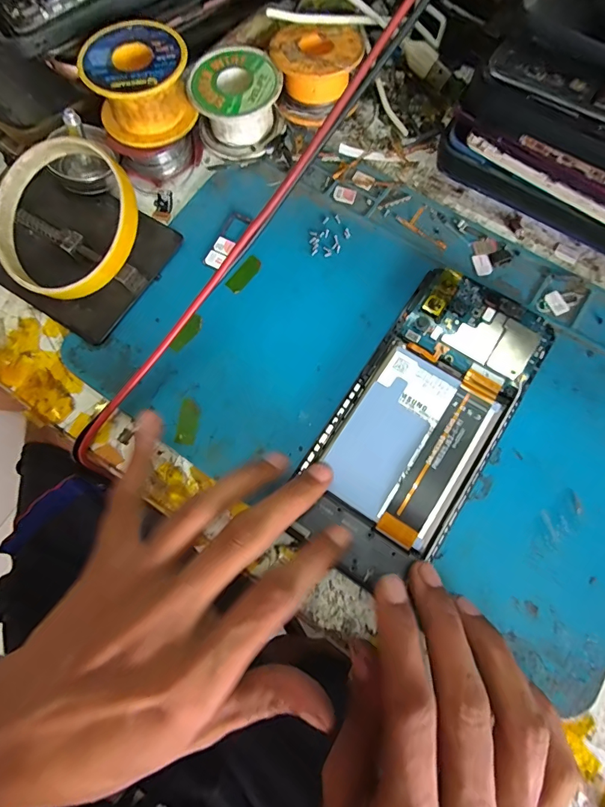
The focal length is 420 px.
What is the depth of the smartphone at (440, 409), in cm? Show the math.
Edge pixels: (507, 297), (339, 569)
Real size across the view ≈ 15.4 cm
Size in pixels = √((507 - 339)² + (569 - 297)²) = 320 px
Distance = focal length × real size / size in pixels = 420 × 15.4 / 320 = 20.2 cm
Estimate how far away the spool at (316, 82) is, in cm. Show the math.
Edge pixels: (315, 25), (315, 128)
Real size across the view ≈ 6.2 cm
Size in pixels = 128 - 25 = 103 px
Distance = focal length × real size / size in pixels = 420 × 6.2 / 103 = 25.3 cm
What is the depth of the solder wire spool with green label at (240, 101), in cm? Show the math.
Edge pixels: (234, 45), (234, 158)
Real size across the view ≈ 6.7 cm
Size in pixels = 158 - 45 = 113 px
Distance = focal length × real size / size in pixels = 420 × 6.7 / 113 = 24.9 cm
